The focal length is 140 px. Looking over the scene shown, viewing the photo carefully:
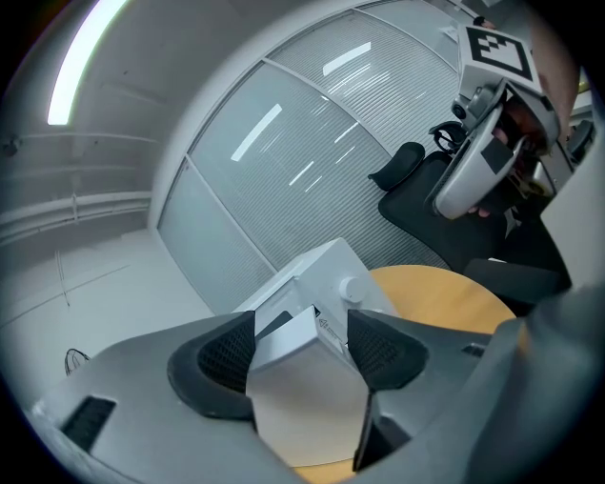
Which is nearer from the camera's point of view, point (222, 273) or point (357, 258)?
point (357, 258)

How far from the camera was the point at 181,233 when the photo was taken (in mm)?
1280

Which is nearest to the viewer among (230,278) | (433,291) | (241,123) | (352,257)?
(352,257)

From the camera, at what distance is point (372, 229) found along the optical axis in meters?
0.832

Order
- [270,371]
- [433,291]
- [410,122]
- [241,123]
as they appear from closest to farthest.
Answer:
1. [270,371]
2. [433,291]
3. [410,122]
4. [241,123]

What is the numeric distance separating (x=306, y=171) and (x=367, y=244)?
598 mm

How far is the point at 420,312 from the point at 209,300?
70.91 inches

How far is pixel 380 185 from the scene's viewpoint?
59.1cm

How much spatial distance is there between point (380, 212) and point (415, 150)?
1.364ft

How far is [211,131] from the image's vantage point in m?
0.942

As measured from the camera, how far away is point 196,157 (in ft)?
3.398

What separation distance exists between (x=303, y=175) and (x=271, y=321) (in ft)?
2.820

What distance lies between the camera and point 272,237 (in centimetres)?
101.8

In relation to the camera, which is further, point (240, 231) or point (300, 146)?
point (240, 231)

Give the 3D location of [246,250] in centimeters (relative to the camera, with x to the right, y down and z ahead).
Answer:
(-44.0, 6.4, 108.8)

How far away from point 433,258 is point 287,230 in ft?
3.326

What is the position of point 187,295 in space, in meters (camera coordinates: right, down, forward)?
(-1.333, 0.626, 1.361)

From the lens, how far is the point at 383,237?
0.824 metres

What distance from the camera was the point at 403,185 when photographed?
0.560 m

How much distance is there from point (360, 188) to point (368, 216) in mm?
179

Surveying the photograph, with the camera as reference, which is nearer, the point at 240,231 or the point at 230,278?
the point at 240,231

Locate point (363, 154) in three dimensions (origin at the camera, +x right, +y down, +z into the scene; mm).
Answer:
(362, -521, 743)

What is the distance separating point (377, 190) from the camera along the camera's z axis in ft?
2.523
